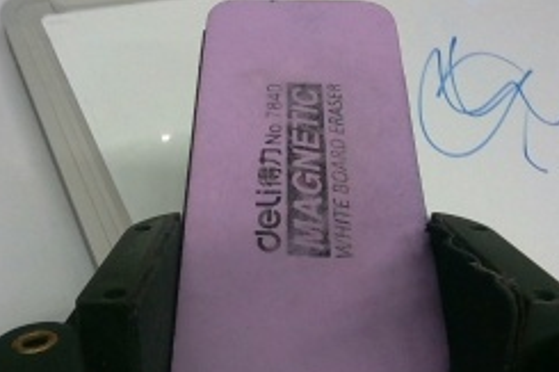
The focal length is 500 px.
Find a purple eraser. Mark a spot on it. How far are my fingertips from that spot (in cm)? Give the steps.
Where the fingertips would meet: at (300, 268), depth ≈ 11.4 cm
Purple eraser: at (313, 354), depth ≈ 8.5 cm
Ahead = object depth - fingertip depth = 8.5 - 11.4 = -2.9 cm
Right of the fingertips ≈ 0.0 cm
Down from the fingertips ≈ 1.3 cm
Total distance = sqrt(ahead^2 + right^2 + down^2) = sqrt((-2.9)^2 + 0.0^2 + 1.3^2) = 3.2 cm
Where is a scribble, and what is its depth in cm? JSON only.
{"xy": [441, 90], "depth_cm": 26.3}
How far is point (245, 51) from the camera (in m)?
0.116
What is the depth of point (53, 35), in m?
0.234
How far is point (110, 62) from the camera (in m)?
0.230
